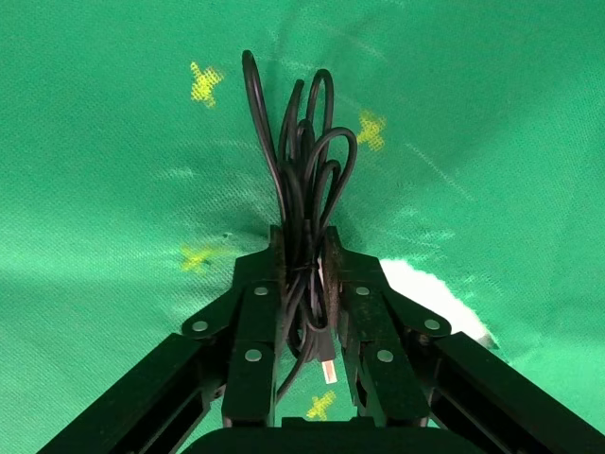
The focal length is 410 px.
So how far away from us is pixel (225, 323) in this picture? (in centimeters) About 10.0 cm
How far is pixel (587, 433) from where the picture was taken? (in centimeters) About 7.4 cm
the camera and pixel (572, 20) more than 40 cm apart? No
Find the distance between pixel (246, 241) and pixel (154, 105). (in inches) About 2.5 in
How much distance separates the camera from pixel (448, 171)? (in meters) About 0.176 m
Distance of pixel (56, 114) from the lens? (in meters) About 0.148 m
